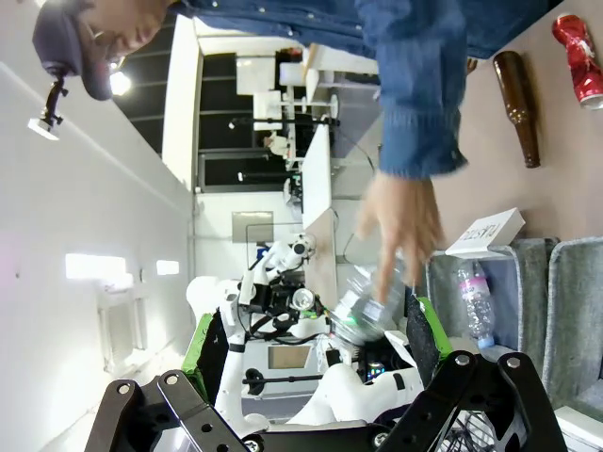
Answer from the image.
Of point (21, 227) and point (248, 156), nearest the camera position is point (21, 227).
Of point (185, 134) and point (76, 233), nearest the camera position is point (76, 233).
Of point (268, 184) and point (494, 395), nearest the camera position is point (494, 395).
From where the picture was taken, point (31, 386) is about 1.28m away.
